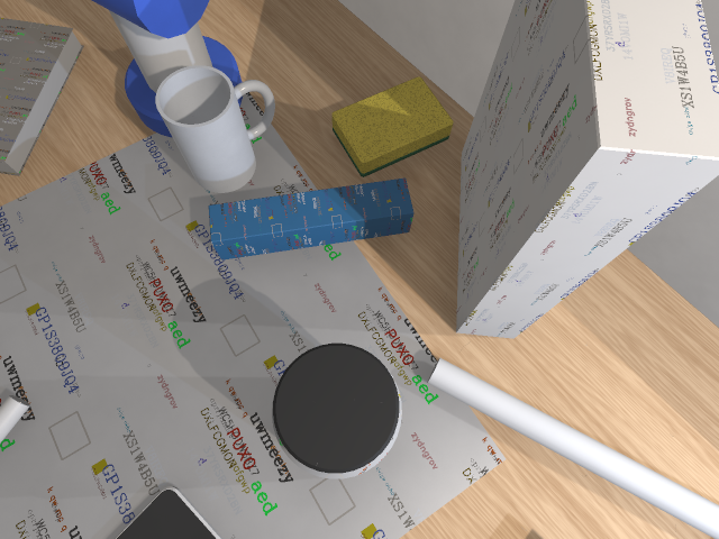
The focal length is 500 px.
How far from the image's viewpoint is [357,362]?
29.9 cm

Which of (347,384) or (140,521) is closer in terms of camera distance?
(347,384)

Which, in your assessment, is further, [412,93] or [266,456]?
[412,93]

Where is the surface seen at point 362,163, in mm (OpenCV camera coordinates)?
(3, -106, 495)

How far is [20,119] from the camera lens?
1.670 feet

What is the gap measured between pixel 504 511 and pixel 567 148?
1.013ft

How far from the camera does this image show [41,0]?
605mm

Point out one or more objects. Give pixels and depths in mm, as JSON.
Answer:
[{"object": "sponge", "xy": [391, 126], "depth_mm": 509}, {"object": "mug", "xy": [218, 138], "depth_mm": 434}, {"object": "jar", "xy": [336, 411], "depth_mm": 288}, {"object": "box", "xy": [310, 218], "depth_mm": 453}]

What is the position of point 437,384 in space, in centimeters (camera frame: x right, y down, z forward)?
(6.6, 9.8, 42.2)

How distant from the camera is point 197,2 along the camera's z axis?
424 mm

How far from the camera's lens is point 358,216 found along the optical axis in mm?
454

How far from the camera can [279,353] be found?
44.9 centimetres

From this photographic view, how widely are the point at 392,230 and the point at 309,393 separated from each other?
0.231 m

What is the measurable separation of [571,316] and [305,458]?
0.993ft

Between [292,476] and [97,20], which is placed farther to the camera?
[97,20]

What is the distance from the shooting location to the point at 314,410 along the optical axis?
288 millimetres

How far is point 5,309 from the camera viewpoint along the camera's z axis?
46.0 centimetres

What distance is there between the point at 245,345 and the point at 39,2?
508 millimetres
